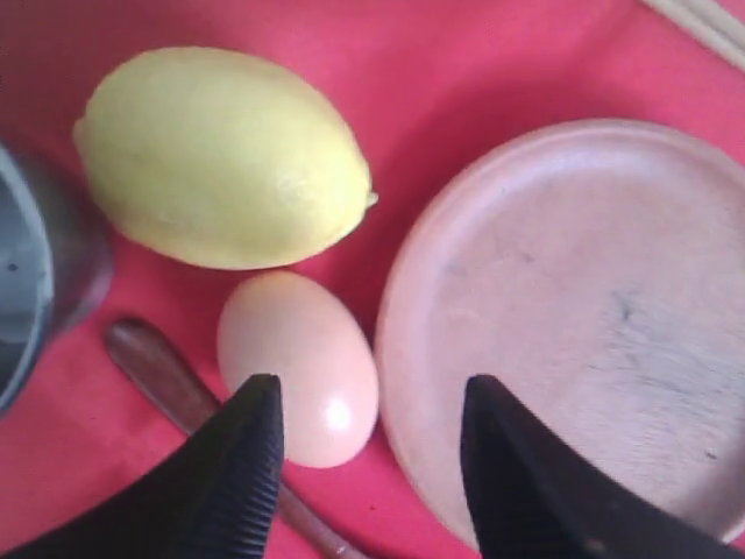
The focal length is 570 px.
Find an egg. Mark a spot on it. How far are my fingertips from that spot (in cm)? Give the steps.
Where the fingertips would meet: pixel (376, 417), depth ≈ 12.0 cm
Egg: pixel (300, 367), depth ≈ 14.7 cm
Forward = object depth - fingertip depth = 14.7 - 12.0 = 2.7 cm
Right of the fingertips ≈ -1.9 cm
Down from the fingertips ≈ -0.5 cm
Straight-line distance = √(forward² + right² + down²) = √(2.7² + (-1.9)² + (-0.5)²) = 3.3 cm
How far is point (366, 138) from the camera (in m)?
0.183
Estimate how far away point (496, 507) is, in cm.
9.5
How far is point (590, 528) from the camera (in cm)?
6.7
